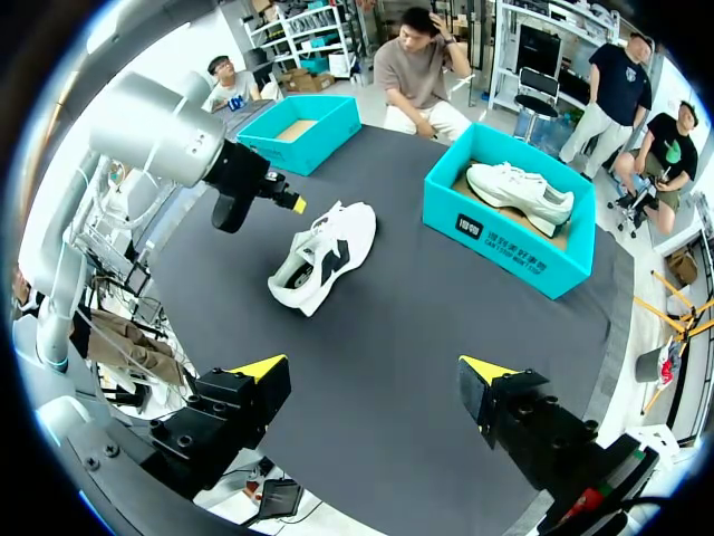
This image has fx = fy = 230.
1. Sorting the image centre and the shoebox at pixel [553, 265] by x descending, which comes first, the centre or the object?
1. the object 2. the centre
1
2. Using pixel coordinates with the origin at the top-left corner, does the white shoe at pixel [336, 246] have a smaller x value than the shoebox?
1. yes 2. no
1
